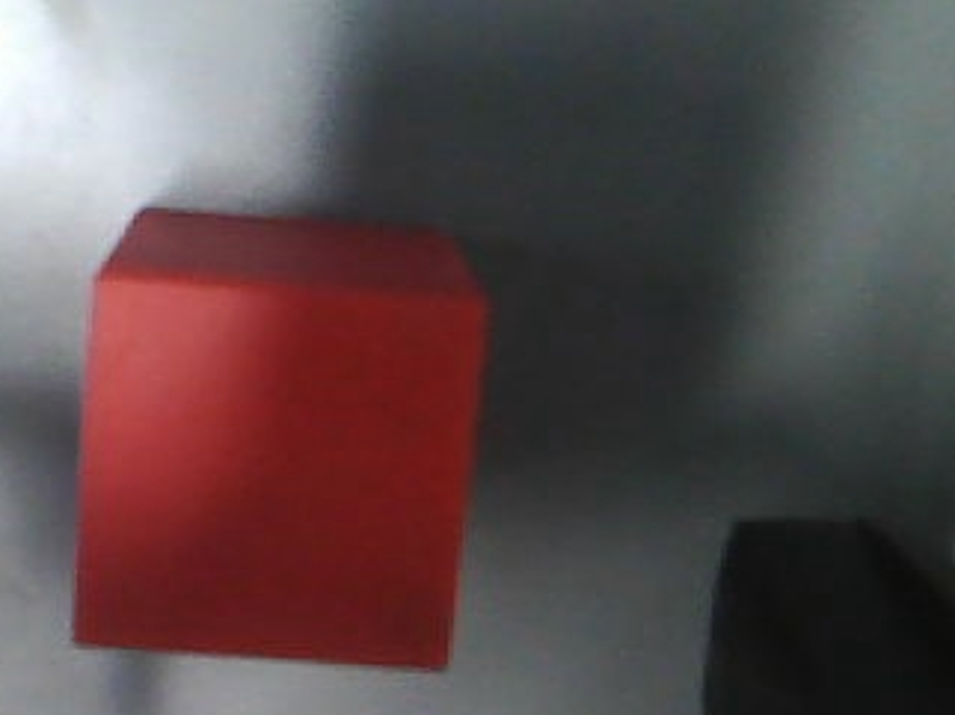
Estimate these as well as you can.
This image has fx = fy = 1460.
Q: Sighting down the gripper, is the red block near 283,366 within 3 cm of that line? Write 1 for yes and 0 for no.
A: 1
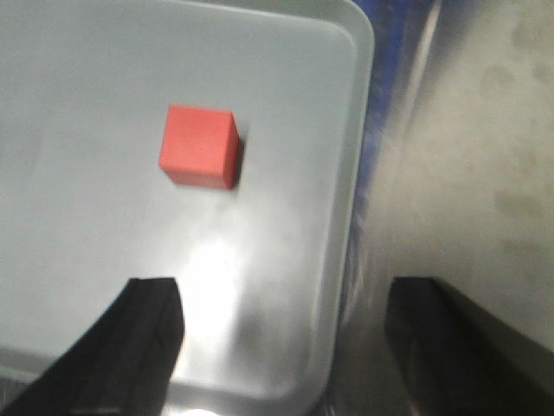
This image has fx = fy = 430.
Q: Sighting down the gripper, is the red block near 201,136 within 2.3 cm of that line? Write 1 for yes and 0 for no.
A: 0
